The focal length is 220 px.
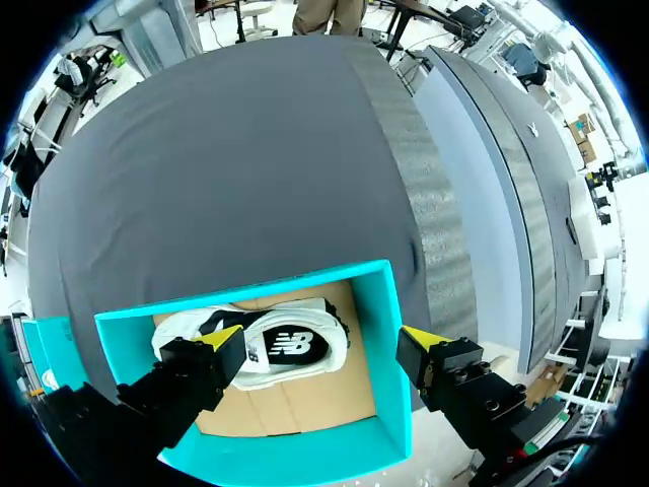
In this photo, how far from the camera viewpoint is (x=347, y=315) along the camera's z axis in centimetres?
31.9

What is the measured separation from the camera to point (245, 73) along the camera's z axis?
348mm

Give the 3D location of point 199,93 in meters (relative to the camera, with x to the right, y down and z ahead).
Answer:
(-0.280, -0.351, 0.330)

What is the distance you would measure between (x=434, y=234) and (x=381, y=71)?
434 mm

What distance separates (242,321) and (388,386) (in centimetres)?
20.3

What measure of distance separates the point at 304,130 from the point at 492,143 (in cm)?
58.5

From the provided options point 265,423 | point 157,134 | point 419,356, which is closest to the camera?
point 419,356

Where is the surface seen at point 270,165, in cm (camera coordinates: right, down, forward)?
(-8.7, -13.8, 33.1)

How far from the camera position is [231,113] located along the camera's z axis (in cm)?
33.3

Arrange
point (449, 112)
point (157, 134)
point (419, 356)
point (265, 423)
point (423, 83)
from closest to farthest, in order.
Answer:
point (419, 356) → point (265, 423) → point (157, 134) → point (449, 112) → point (423, 83)

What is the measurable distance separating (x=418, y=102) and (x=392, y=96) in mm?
511

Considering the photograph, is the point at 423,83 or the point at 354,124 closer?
the point at 354,124

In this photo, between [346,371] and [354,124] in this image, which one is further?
[354,124]

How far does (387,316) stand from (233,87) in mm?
512

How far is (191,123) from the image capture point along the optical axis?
0.32 meters

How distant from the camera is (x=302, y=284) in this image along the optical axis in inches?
7.17

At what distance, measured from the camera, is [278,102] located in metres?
0.35

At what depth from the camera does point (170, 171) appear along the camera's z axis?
30.8 cm

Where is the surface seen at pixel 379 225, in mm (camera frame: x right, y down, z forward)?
(94, -38, 343)

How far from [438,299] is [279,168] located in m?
0.36

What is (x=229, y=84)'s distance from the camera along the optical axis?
13.39 inches

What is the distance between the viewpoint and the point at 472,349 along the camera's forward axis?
64 millimetres

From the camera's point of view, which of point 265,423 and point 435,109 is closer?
point 265,423
